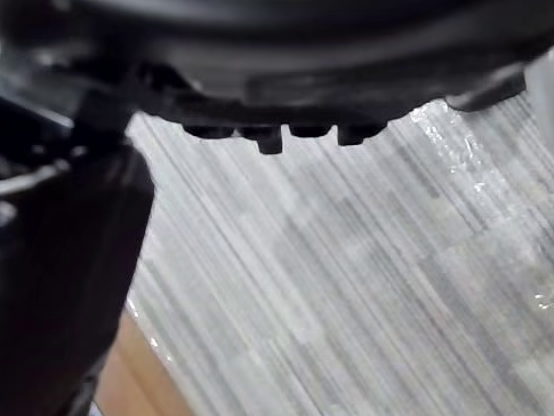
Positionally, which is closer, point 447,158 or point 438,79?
point 438,79

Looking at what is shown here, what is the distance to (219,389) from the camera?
73.1 centimetres

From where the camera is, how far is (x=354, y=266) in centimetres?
65.1

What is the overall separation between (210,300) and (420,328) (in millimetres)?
405

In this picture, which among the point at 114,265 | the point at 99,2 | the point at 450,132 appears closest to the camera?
the point at 99,2

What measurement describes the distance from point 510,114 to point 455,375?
1.483ft

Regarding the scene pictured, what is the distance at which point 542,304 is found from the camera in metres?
0.60

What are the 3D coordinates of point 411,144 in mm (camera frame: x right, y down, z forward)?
(227, -106, 600)

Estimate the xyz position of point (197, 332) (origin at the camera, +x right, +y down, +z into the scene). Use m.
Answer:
(-0.171, 0.267, 0.727)

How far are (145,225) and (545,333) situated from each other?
2.439 feet

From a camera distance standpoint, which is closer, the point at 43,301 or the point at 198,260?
the point at 43,301

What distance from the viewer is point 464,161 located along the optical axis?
587 millimetres

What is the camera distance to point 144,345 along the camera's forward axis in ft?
2.30

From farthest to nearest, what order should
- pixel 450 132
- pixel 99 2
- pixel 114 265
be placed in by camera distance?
pixel 450 132 → pixel 114 265 → pixel 99 2

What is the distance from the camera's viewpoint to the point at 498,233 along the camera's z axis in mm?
595

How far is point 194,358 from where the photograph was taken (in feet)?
2.40

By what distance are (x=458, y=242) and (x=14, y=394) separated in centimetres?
65.9

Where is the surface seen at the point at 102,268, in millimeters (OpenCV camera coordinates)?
(-31, 11, 58)

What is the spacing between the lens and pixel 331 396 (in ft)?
2.26

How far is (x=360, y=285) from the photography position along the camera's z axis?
653mm

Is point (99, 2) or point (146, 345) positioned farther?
point (146, 345)

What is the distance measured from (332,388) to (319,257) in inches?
10.27
